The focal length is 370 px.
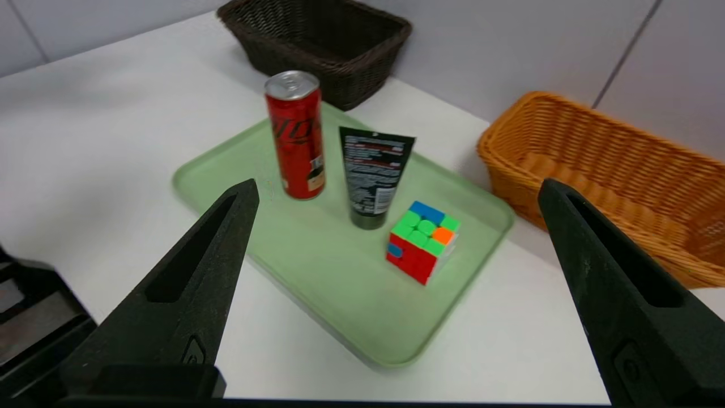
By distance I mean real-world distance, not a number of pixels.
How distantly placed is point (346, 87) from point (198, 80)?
28.3cm

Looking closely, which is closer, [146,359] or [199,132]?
[146,359]

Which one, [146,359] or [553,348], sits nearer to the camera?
[146,359]

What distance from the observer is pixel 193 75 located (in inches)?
25.73

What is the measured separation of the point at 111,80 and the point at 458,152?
598 mm

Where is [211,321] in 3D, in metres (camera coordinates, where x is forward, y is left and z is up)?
(0.083, 0.035, -0.026)

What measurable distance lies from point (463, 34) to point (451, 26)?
0.022 m

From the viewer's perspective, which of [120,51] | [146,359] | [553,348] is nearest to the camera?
[146,359]

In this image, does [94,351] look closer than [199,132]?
Yes

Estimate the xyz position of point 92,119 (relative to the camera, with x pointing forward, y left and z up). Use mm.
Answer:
(555, 416, 133)

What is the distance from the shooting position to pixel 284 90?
37.1 centimetres

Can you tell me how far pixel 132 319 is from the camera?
0.068 metres

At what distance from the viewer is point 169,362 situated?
6.5cm

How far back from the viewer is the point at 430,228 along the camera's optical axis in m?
0.379

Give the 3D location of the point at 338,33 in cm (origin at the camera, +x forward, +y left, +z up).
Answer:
(68.6, 5.1, 32.4)

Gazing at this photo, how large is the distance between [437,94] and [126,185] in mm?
501

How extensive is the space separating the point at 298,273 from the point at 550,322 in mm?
270

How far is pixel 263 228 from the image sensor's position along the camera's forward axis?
43.8 cm

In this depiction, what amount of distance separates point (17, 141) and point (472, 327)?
65.2 cm

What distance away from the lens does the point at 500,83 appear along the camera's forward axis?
1.842 ft

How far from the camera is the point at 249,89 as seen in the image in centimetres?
63.2

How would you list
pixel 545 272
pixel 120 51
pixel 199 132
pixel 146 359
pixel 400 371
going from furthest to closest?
1. pixel 120 51
2. pixel 199 132
3. pixel 545 272
4. pixel 400 371
5. pixel 146 359

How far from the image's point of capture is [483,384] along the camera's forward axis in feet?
1.100
